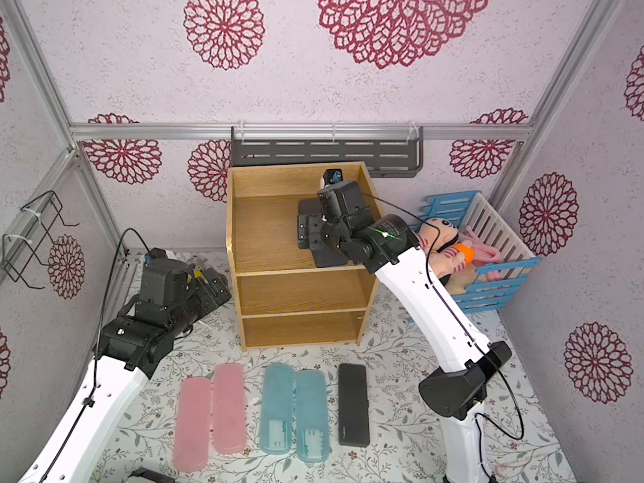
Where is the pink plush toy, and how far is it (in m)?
(484, 254), 1.047 m
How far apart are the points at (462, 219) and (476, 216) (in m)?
0.062
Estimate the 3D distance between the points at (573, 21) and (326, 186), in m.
0.716
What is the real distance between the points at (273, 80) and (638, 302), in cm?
88.5
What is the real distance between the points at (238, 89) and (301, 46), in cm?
17.5
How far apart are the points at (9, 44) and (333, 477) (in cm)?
114.2
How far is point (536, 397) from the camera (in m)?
0.915
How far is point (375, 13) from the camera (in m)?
0.771
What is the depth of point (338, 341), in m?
1.001
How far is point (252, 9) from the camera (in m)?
0.764
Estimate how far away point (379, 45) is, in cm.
82.0
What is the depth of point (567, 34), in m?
0.807
